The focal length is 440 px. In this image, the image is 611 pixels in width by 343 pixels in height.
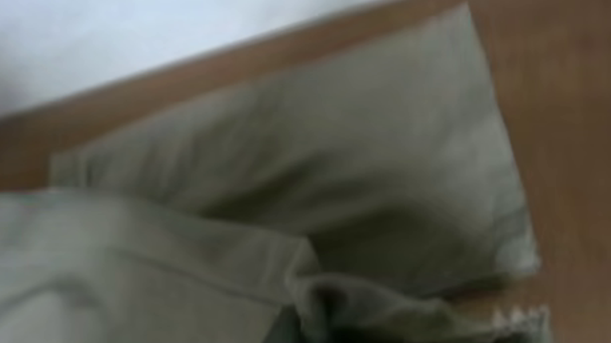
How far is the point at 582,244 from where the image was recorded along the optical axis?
291 millimetres

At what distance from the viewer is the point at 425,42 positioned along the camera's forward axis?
415mm

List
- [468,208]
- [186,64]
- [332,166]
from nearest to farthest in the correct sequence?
[468,208] → [332,166] → [186,64]

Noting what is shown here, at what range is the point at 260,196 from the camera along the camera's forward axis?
0.442m

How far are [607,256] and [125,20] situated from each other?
0.519m

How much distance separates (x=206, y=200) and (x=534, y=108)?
331 mm

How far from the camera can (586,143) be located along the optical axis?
1.026ft

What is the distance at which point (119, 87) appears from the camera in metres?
0.647

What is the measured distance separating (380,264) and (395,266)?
13mm

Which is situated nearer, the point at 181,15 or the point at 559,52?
the point at 559,52

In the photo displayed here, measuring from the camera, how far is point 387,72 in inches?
16.68

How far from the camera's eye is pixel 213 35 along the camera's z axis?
518 millimetres

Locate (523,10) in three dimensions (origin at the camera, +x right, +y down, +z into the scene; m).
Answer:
(0.193, -0.143, 0.377)

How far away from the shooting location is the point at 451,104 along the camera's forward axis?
14.84 inches

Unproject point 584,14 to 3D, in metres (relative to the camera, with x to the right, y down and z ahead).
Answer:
(0.230, -0.130, 0.349)

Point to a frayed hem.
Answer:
(512, 318)

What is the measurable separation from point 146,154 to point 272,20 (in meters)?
0.233

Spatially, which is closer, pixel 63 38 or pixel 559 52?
pixel 559 52
